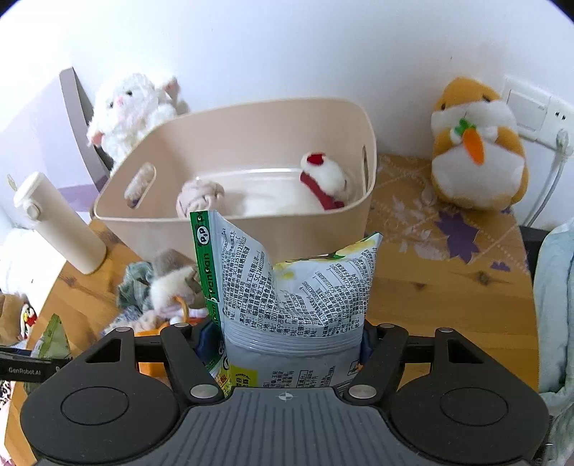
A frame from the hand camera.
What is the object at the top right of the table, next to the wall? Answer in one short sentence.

It is an orange and white plush toy.

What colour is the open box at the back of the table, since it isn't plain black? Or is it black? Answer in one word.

White

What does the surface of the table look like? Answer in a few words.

Brown wood grain

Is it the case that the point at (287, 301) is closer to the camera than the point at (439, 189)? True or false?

True

